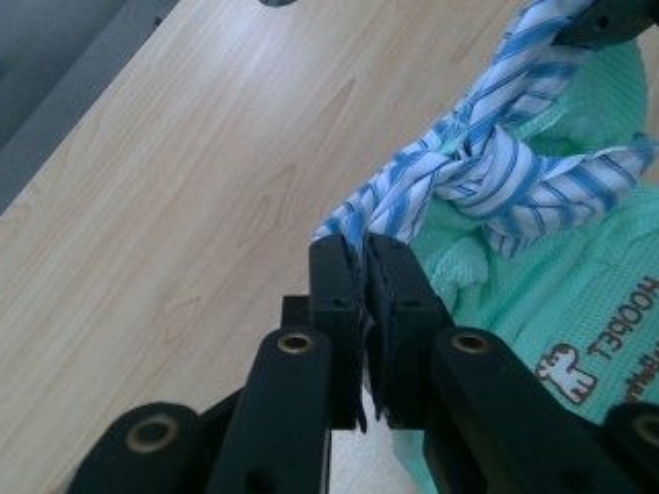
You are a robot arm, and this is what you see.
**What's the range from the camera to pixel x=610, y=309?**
0.206m

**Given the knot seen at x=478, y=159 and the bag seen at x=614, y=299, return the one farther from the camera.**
the bag

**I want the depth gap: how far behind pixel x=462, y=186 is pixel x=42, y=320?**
0.175m

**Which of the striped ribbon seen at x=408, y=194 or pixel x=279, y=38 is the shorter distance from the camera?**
the striped ribbon seen at x=408, y=194

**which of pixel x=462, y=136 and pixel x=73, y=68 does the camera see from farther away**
pixel x=73, y=68

